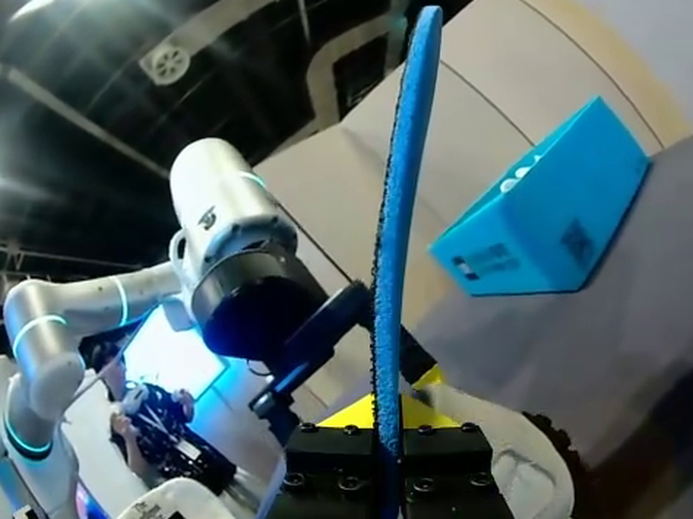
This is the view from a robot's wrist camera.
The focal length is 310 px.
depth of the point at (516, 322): 35.0cm
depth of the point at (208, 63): 320.4cm
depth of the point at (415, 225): 180.0cm
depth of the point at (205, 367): 178.2cm
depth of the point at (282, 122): 492.8cm
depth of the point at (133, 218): 416.6cm
